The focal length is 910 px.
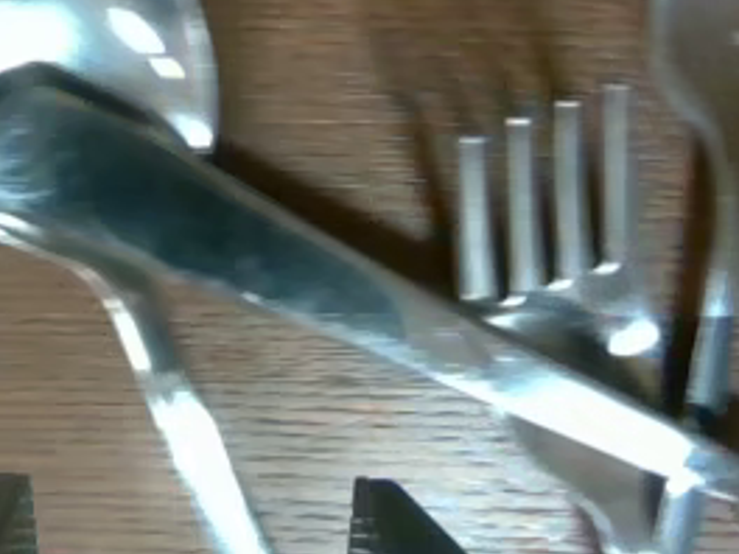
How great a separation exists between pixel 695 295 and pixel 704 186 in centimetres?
1.7

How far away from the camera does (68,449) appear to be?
0.135 meters

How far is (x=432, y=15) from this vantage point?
0.120 meters

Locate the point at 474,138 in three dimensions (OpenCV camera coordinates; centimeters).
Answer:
(1.4, -1.9, 12.7)

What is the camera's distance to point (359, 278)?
0.126m

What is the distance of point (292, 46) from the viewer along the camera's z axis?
0.386 feet

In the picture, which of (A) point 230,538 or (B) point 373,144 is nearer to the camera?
(B) point 373,144

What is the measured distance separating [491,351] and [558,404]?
0.045ft

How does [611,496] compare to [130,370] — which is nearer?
[130,370]

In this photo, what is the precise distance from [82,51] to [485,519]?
0.315 ft

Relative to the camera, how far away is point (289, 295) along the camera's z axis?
12.4 centimetres

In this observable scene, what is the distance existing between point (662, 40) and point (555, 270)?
34mm

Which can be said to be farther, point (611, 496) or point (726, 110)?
point (611, 496)

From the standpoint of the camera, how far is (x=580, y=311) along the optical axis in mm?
140

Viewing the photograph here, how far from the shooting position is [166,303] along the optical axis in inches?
5.07

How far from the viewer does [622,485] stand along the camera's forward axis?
0.500 feet

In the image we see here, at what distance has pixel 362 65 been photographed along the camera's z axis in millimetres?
120

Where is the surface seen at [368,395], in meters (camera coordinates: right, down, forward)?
(-0.001, 0.018, 0.141)

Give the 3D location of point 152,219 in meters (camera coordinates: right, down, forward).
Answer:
(-0.028, -0.007, 0.115)

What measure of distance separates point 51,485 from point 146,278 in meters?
0.038

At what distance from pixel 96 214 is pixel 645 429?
0.086 meters
